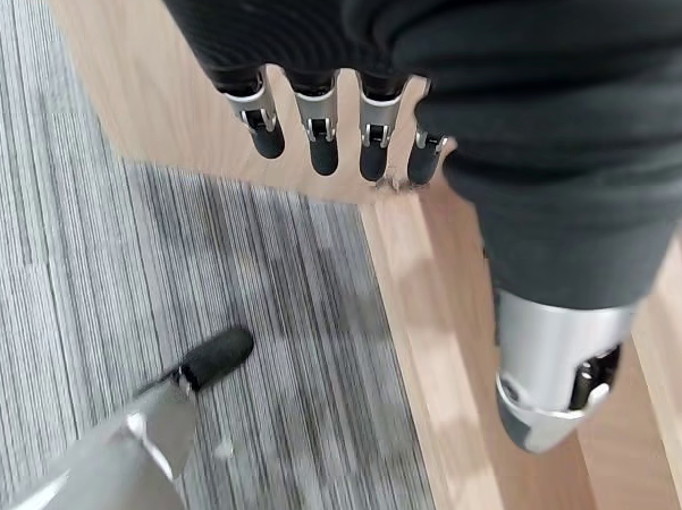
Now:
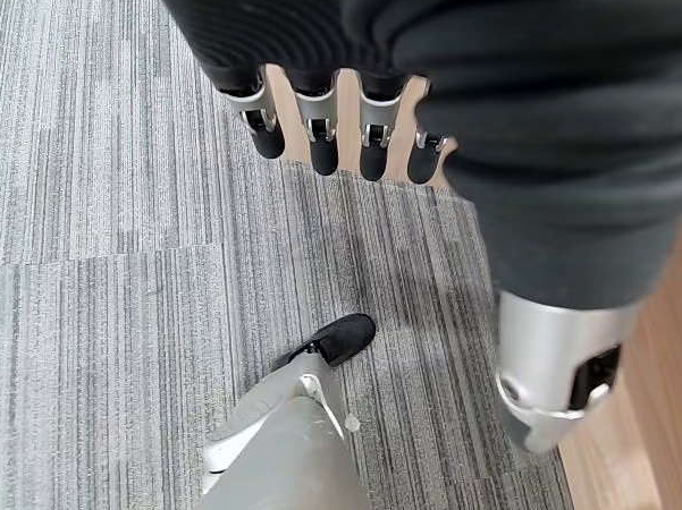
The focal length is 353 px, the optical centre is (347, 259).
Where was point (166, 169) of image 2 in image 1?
out of view
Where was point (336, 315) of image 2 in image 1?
[203, 336]
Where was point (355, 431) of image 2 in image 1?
[229, 455]
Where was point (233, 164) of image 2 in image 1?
[55, 160]
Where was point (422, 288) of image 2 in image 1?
[296, 298]
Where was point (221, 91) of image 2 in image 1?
on the gripper
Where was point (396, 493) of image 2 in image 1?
[272, 507]
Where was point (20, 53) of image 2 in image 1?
out of view
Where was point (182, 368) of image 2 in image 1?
[4, 423]
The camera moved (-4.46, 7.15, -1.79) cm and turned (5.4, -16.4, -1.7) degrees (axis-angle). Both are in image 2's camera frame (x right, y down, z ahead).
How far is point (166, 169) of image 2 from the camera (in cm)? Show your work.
In image 1: out of view, so can't triangulate
Estimated depth ≈ 60.5 cm
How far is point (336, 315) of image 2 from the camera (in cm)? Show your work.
In image 1: (203, 336)
Lens distortion: small
With the camera's turn undone = (203, 336) rotated by (-5.4, 16.4, 1.7) degrees = (307, 362)
Shift in y = 362 − 315 = 47 px
Pixels from centre = 362 − 259 = 103 px
Depth = (focal length × move down − pixels from centre × move ahead) ÷ shift = (353 × 7.15 − 103 × (-1.79)) ÷ 47 = (2523.95 − (-184.37)) ÷ 47 = 2708.32 ÷ 47 = 57.6 cm
